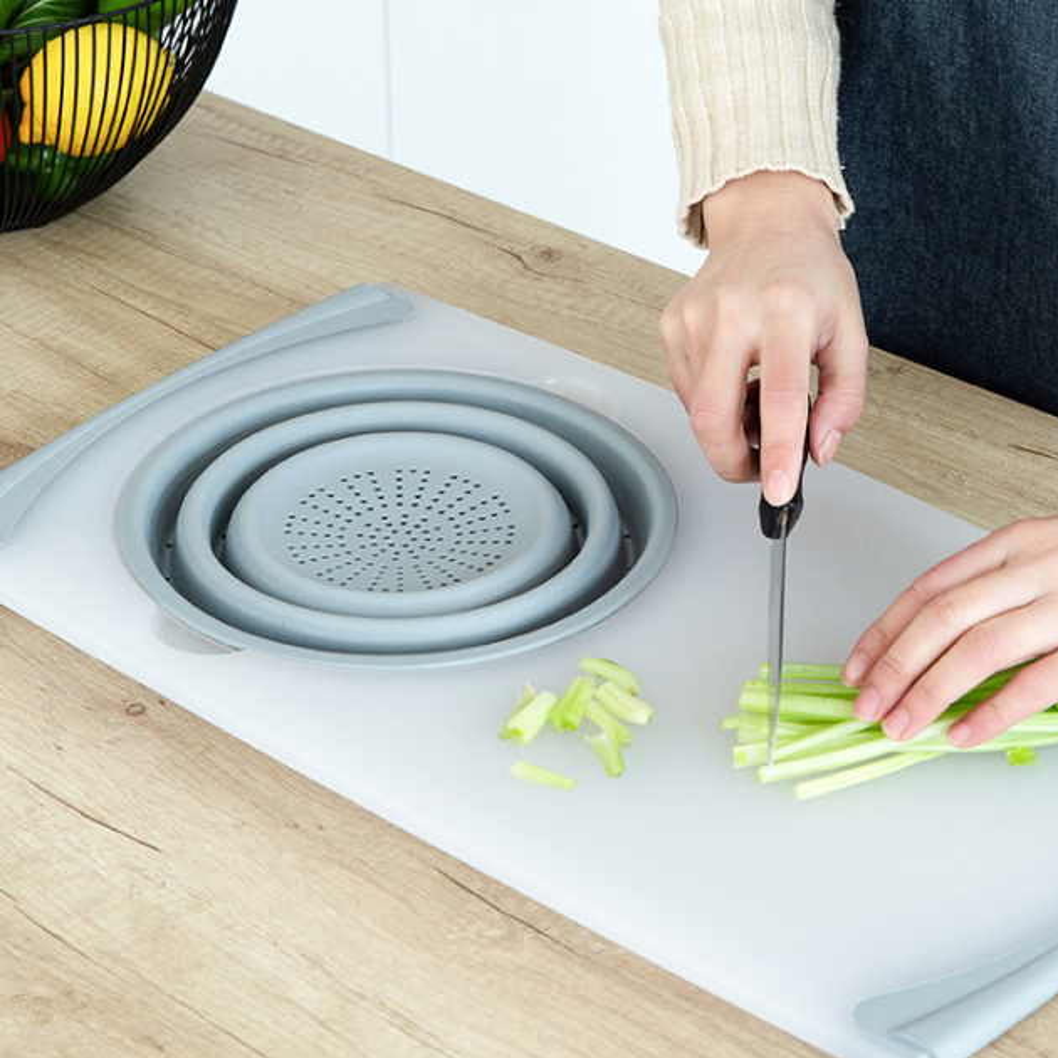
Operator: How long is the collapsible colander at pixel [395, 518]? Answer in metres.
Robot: 0.219 m
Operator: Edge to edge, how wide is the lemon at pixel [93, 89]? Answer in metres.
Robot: 0.072 m
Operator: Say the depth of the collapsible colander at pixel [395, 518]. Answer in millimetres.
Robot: 930 mm
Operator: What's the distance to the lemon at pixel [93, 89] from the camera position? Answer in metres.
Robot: 1.027 m
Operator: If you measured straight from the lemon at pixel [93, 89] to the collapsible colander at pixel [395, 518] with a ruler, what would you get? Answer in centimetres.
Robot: 25.7 cm
